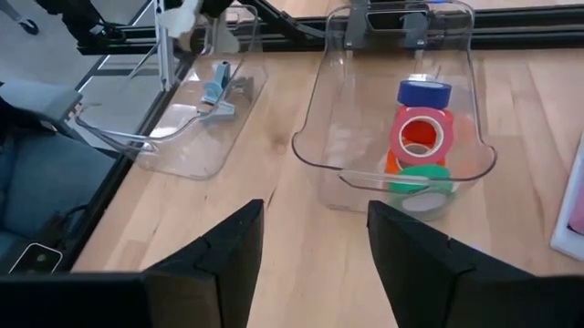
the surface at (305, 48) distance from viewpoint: 20.3 inches
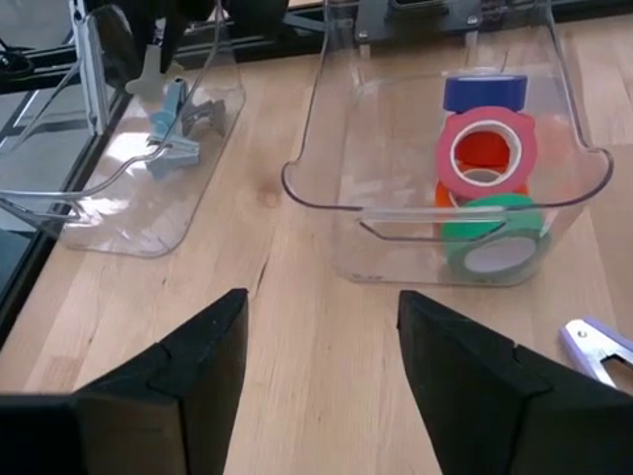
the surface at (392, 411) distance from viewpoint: 10.6 inches
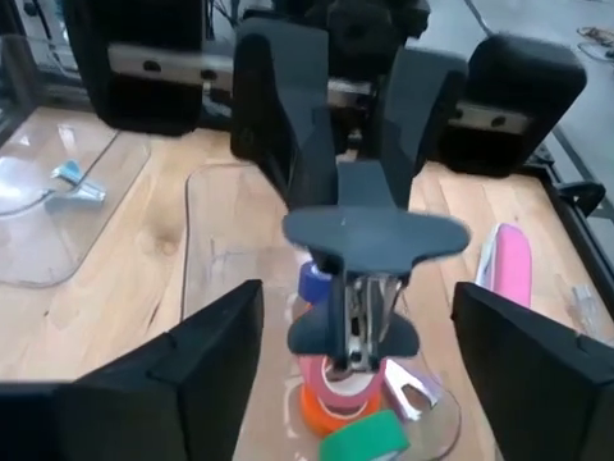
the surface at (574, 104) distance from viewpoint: 109.3 inches
